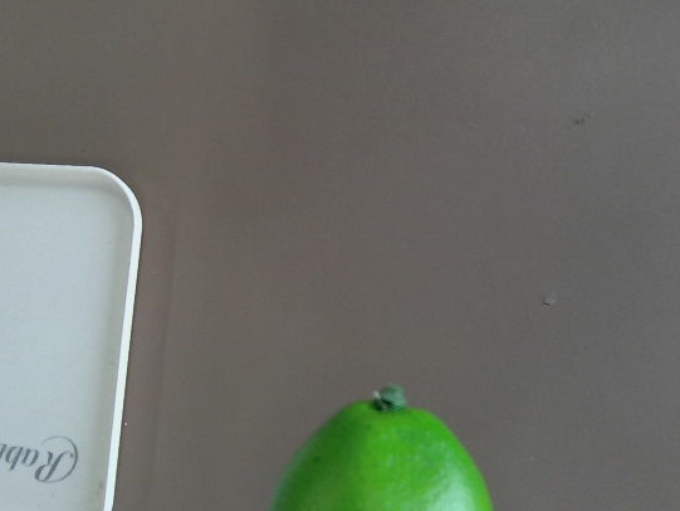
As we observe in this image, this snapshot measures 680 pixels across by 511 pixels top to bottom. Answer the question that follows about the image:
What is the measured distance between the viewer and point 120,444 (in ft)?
1.083

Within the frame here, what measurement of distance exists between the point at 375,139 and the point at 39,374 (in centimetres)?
24.0

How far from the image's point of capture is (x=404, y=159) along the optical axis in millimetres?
314

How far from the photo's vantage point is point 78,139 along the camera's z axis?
13.71 inches

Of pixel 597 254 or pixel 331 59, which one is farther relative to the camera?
pixel 331 59

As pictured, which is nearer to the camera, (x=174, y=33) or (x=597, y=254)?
(x=597, y=254)

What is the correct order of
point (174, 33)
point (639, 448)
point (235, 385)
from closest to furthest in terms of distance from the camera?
point (639, 448) → point (235, 385) → point (174, 33)

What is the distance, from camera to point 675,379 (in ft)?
0.937

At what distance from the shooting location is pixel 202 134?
33.5 cm

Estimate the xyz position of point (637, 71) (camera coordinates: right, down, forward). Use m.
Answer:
(0.151, -0.093, 0.298)

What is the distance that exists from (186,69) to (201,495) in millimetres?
243

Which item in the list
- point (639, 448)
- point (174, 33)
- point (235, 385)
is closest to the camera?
point (639, 448)

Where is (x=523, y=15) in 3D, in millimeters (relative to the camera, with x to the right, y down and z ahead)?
(97, -127, 309)

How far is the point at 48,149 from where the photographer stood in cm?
35.1

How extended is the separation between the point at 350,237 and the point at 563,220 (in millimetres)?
110

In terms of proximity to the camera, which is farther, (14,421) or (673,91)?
(14,421)

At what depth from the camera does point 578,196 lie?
0.979 feet

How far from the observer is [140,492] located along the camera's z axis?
326mm

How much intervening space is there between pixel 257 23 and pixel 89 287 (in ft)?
0.600

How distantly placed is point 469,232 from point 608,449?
0.126 metres

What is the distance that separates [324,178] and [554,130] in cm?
12.2

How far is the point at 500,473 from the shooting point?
29.6 cm

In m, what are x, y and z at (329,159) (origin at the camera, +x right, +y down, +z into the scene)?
(-0.006, -0.053, 0.321)
